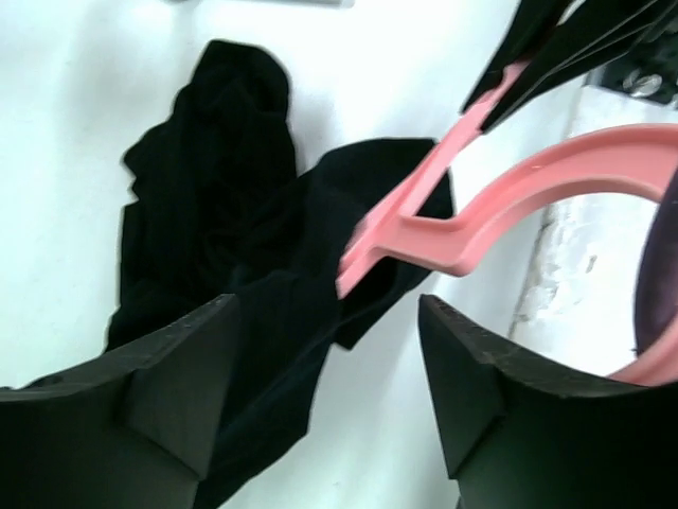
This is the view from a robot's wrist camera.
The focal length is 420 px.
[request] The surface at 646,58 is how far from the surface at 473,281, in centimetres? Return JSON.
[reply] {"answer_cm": 28.2}
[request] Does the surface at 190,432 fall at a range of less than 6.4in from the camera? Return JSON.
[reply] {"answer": true}
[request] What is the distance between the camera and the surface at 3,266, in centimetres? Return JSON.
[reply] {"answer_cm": 43.9}
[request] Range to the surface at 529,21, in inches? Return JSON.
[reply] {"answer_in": 6.8}
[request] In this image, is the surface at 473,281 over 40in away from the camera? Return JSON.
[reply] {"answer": false}
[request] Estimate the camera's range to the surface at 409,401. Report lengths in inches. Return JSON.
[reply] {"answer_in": 16.0}
